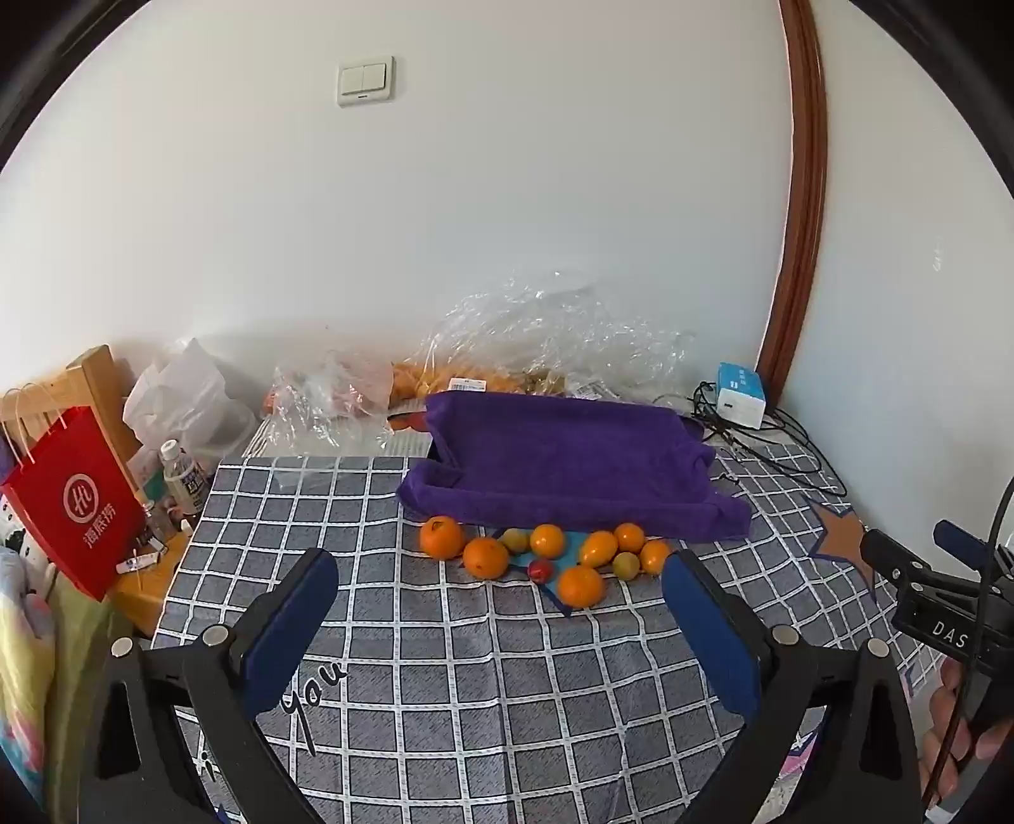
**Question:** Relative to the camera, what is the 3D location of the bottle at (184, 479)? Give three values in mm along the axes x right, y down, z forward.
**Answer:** [-452, 57, 421]

